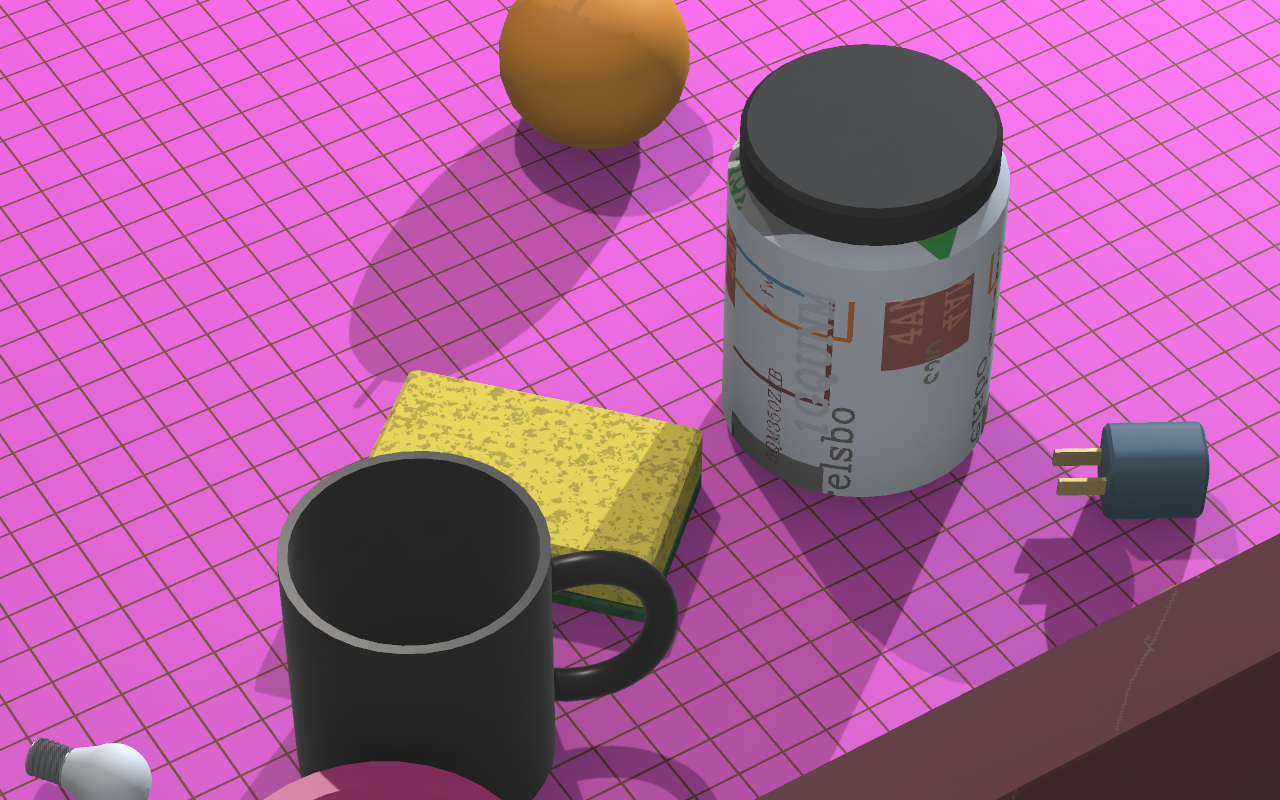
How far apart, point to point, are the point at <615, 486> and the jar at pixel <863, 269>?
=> 0.108 meters
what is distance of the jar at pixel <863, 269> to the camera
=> 1.047 meters
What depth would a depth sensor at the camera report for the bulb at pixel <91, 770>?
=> 1.020 meters
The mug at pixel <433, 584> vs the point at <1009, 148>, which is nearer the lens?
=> the mug at pixel <433, 584>
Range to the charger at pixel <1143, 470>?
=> 1.098 meters
